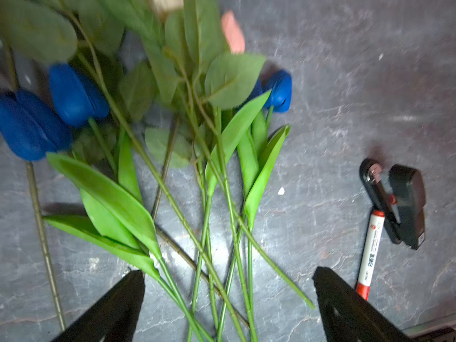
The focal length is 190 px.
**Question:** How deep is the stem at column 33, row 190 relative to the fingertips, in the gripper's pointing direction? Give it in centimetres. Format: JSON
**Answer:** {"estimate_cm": 7.2}

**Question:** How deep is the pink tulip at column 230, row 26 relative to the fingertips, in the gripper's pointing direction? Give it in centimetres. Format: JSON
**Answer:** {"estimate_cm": 15.1}

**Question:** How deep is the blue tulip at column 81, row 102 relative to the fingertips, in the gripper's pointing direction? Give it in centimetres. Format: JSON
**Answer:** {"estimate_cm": 7.9}

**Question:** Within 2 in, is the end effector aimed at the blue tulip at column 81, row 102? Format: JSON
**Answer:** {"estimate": false}

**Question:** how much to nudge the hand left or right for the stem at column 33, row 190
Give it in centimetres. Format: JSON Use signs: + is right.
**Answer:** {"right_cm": -16.2}

